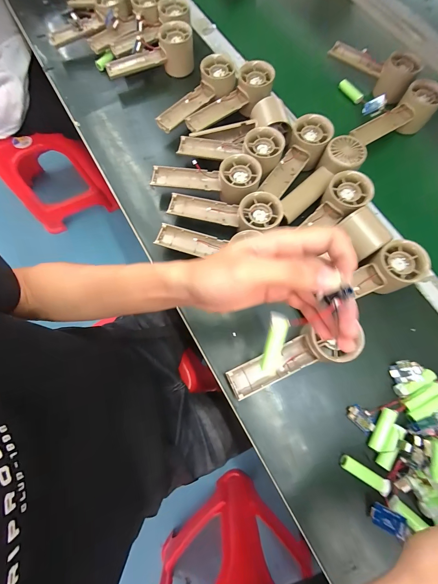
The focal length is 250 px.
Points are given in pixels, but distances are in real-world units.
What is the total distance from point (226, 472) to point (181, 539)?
232 mm

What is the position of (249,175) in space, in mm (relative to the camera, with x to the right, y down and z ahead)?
(43, -163, 356)

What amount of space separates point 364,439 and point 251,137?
42.9 centimetres

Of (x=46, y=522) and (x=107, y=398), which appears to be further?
(x=107, y=398)

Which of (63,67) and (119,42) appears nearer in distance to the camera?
(119,42)

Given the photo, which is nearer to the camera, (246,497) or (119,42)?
(119,42)

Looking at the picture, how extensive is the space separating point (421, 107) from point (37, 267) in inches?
24.15

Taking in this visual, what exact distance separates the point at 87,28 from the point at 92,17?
2.0 centimetres

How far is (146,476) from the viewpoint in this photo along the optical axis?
1.218 ft

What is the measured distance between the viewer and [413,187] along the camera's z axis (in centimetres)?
60.9

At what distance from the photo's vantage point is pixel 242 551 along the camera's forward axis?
737 mm

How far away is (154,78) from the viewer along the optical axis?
1.548 ft

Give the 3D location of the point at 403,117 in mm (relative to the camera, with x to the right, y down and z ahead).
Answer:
(302, -286, 417)

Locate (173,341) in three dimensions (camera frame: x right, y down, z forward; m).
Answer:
(-0.094, 0.104, 0.531)

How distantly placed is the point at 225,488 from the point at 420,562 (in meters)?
0.894

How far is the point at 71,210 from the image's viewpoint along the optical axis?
1.181m

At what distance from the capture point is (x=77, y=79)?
1.657ft

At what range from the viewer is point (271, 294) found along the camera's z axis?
216 mm

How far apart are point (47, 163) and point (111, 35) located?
1.091 meters

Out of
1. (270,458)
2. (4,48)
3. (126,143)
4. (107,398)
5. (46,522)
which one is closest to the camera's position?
(46,522)

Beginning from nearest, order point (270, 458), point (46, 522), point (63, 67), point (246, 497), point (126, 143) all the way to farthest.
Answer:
point (46, 522)
point (270, 458)
point (126, 143)
point (63, 67)
point (246, 497)

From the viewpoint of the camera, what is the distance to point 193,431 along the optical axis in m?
0.465

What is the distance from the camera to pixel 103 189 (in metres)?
1.099
